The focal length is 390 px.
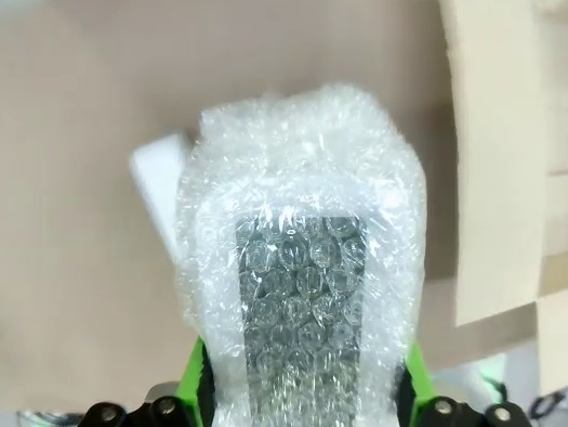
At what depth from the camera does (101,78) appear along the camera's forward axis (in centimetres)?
40.8

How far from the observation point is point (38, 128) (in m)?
0.415

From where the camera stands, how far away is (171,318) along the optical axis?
0.481 meters

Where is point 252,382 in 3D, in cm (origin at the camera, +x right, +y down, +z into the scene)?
(-1.0, 5.4, 11.9)

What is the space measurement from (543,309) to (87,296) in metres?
0.580

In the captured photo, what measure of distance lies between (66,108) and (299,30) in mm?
288

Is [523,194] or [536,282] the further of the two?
[536,282]

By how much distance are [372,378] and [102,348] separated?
48.6cm

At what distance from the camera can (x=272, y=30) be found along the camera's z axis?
408 mm

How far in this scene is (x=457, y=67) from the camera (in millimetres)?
307

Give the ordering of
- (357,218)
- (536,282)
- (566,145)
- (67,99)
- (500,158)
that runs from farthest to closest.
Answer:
(566,145)
(67,99)
(536,282)
(500,158)
(357,218)

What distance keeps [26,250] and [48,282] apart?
5.3 centimetres

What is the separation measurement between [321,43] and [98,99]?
264 mm

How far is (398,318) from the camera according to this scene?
0.111m

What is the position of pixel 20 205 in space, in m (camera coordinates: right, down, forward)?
(-0.346, -0.016, 0.436)

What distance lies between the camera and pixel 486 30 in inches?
12.00

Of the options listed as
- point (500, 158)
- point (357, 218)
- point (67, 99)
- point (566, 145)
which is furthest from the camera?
point (566, 145)

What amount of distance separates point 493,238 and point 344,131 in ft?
1.012

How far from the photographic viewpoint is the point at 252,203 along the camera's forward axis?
107mm

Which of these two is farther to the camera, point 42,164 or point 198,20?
point 42,164

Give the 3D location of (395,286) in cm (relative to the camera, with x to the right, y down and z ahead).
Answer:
(3.2, 2.1, 10.9)

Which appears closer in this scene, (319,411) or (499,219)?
(319,411)

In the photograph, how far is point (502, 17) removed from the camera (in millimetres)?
305
